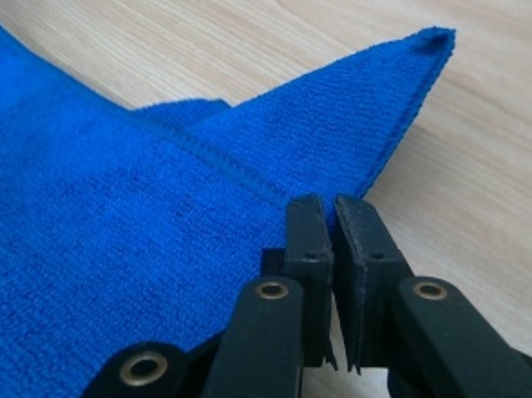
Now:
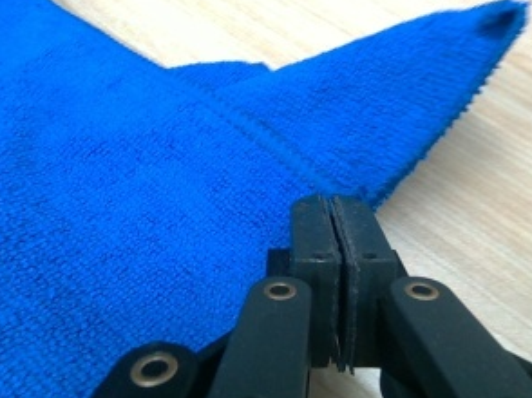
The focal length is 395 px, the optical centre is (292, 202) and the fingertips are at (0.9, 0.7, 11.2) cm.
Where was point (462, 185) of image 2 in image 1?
[407, 202]
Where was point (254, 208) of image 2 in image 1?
[215, 225]
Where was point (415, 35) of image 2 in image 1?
[355, 65]
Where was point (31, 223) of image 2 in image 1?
[4, 262]
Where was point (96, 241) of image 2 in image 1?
[68, 273]
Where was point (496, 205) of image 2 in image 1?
[439, 219]
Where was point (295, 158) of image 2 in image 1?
[255, 179]
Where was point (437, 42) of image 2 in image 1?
[376, 69]
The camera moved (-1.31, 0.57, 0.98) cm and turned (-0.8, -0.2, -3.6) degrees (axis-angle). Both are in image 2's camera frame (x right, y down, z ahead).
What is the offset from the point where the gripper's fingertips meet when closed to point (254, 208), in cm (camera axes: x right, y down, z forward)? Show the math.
Same point in image 1: (215, 225)
Lens distortion: small
Corrected for the turn = (215, 225) rotated by (0.8, 0.2, 3.6) degrees = (215, 215)
Parallax in x = 215 - 254 = -39 px
Pixels from centre = 215 - 292 = -77 px
Depth = (focal length * move right - pixels from centre * move ahead) / parallax = (395 * (-1.31) - (-77) * 0.98) / (-39) = (-517.45 - (-75.46)) / (-39) = -441.99 / (-39) = 11.3 cm
Right of the camera = (x - centre x) * depth / focal length = (254 - 292) * 11.3 / 395 = -1.1 cm
Down from the camera = (y - centre y) * depth / focal length = (208 - 202) * 11.3 / 395 = 0.2 cm
Offset = (right, down, depth) - fingertips = (-1.1, 0.2, 11.3) - (0.9, 0.7, 11.2) = (-2.0, -0.5, 0.1) cm
Is that point where the fingertips would close? yes
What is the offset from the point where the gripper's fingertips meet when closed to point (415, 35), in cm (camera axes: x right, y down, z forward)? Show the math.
Same point in image 1: (355, 65)
Lens distortion: small
Corrected for the turn = (355, 65) rotated by (0.8, 0.2, 3.6) degrees = (365, 63)
Parallax in x = 365 - 415 = -50 px
Pixels from centre = 365 - 292 = 73 px
Depth = (focal length * move right - pixels from centre * move ahead) / parallax = (395 * (-1.31) - 73 * 0.98) / (-50) = (-517.45 - 71.54) / (-50) = -588.99 / (-50) = 11.8 cm
Right of the camera = (x - centre x) * depth / focal length = (415 - 292) * 11.8 / 395 = 3.7 cm
Down from the camera = (y - centre y) * depth / focal length = (35 - 202) * 11.8 / 395 = -5.0 cm
Offset = (right, down, depth) - fingertips = (3.7, -5.0, 11.8) - (0.9, 0.7, 11.2) = (2.8, -5.7, 0.6) cm
Is that point where the fingertips would close? no
